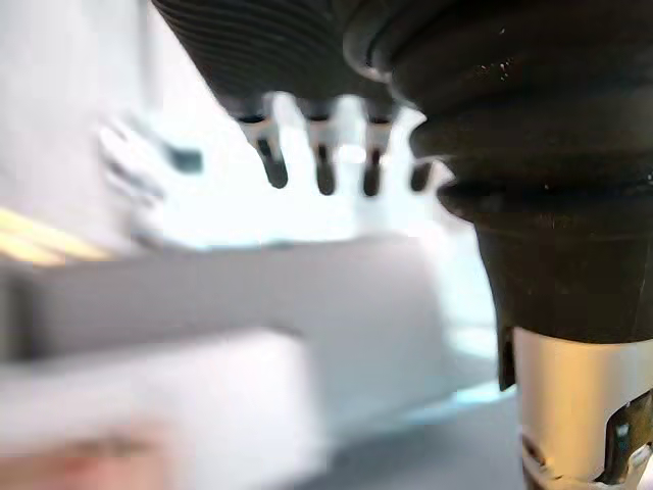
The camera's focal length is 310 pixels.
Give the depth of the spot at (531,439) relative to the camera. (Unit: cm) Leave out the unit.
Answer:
8.9
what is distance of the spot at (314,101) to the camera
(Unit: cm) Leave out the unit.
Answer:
10.7
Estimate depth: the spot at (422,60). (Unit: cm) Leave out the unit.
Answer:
5.9
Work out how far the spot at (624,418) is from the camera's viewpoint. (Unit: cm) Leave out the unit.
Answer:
7.2
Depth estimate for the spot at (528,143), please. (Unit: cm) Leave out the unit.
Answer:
5.3
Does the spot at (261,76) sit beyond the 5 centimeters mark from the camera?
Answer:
yes
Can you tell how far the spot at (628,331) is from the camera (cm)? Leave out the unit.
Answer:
6.1
